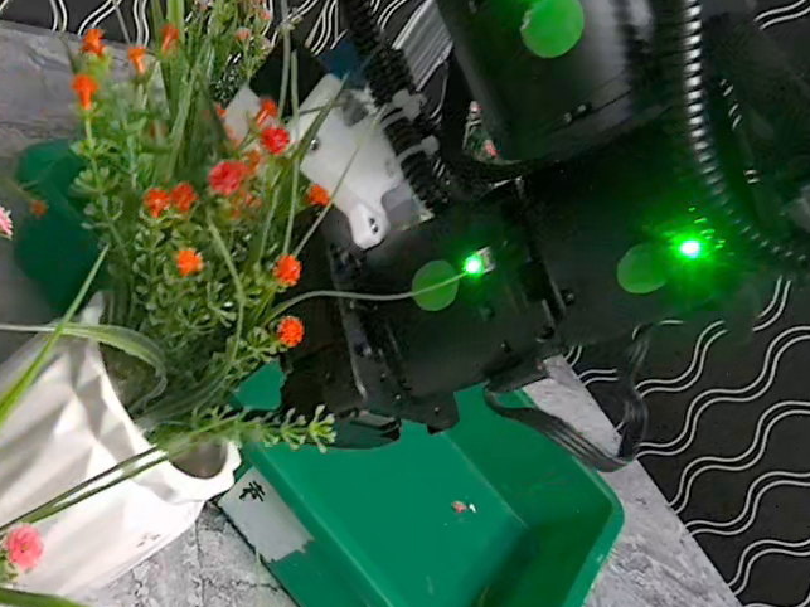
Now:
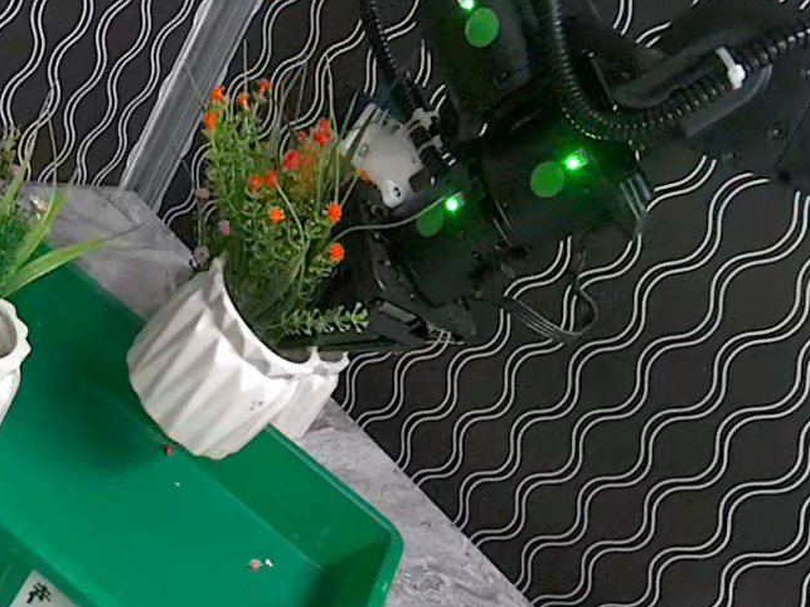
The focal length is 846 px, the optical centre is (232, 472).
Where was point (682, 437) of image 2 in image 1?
out of view
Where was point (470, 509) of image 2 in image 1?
[691, 495]
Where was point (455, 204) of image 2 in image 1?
moved
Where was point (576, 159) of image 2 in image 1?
moved
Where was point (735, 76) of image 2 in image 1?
moved
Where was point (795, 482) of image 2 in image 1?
out of view
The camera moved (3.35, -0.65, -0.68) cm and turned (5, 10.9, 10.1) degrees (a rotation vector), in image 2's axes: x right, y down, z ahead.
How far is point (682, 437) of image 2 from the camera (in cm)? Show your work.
In image 1: out of view, so can't triangulate
Estimated depth ~ 73.0 cm
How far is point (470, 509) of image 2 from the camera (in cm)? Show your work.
In image 1: (691, 495)
Lens distortion: small
Without the rotation = (691, 495) rotated by (-5, -10.9, -10.1) degrees = (505, 503)
Parallax in x = 505 - 470 = 35 px
Pixels from centre = 505 - 232 = 273 px
Depth = (focal length * move right - pixels from centre * move ahead) / parallax = (846 * 3.35 - 273 * (-0.68)) / 35 = (2834.1 - (-185.64)) / 35 = 3019.74 / 35 = 86.3 cm
